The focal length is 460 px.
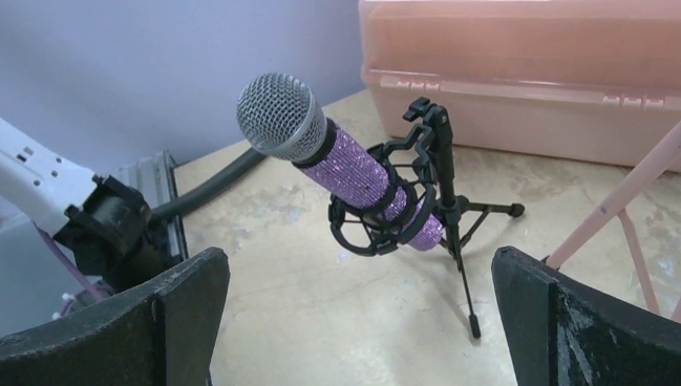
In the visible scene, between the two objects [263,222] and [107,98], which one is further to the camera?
[107,98]

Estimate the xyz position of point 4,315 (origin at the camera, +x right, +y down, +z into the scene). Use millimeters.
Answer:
(-433, 158, 602)

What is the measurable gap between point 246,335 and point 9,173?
27.8 cm

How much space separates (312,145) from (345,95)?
0.602 meters

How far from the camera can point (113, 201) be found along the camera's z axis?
0.496 metres

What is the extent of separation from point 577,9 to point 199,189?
1.743 ft

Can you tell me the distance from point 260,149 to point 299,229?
12.82 inches

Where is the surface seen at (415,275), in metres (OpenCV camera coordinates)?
(0.083, 0.092, 0.501)

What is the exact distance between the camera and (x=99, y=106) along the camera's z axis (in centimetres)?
72.4

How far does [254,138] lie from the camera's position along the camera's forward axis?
27.9cm

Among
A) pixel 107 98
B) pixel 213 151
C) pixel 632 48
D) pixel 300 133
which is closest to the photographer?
pixel 300 133

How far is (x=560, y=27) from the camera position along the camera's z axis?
0.461 m

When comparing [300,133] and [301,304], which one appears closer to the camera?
[300,133]

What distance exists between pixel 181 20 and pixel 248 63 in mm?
119

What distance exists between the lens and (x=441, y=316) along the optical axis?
456mm

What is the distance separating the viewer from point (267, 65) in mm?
782

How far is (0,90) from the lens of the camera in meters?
0.666

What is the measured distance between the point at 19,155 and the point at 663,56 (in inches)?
24.92

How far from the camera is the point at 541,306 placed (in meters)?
0.106

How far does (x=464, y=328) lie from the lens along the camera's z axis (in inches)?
17.29

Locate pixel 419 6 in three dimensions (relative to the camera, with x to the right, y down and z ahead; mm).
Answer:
(91, -215, 527)

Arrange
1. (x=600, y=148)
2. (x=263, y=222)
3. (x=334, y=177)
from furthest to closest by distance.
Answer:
1. (x=263, y=222)
2. (x=600, y=148)
3. (x=334, y=177)

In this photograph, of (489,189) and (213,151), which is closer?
(489,189)
